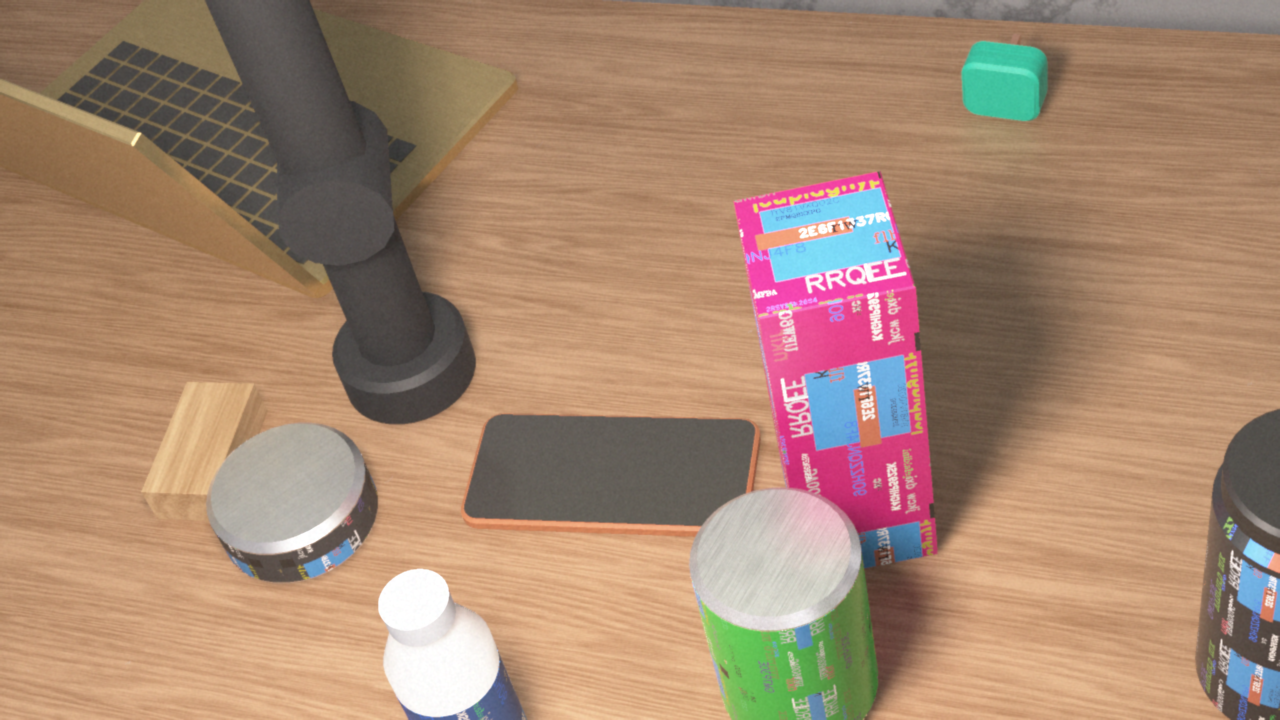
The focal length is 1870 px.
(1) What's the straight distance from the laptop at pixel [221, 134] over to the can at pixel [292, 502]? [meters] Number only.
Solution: 0.336
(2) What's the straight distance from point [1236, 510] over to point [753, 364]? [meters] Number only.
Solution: 0.337
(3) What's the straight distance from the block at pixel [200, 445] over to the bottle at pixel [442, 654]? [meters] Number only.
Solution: 0.280
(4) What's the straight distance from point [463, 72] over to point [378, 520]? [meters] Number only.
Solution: 0.345
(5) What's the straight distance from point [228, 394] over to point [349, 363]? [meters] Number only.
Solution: 0.072
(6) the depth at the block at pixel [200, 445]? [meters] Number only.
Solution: 1.010
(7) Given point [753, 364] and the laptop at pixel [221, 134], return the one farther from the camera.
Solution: laptop at pixel [221, 134]
